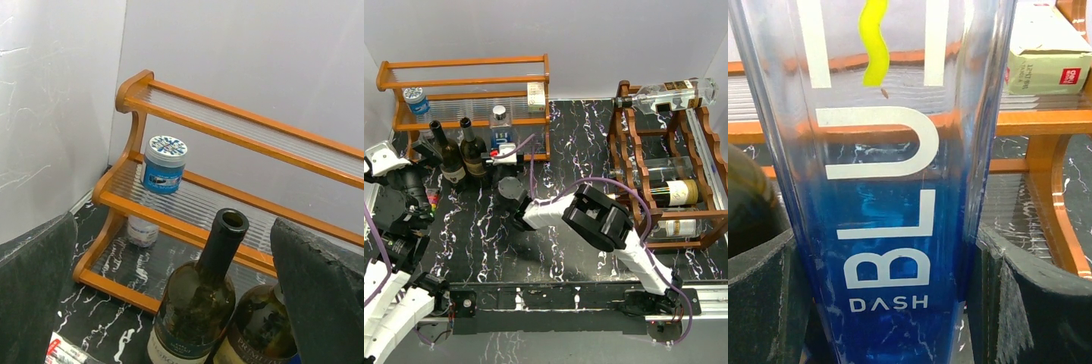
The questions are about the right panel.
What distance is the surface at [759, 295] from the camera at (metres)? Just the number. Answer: 0.082
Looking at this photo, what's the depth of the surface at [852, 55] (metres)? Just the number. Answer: 0.071
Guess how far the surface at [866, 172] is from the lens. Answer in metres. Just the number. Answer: 0.087
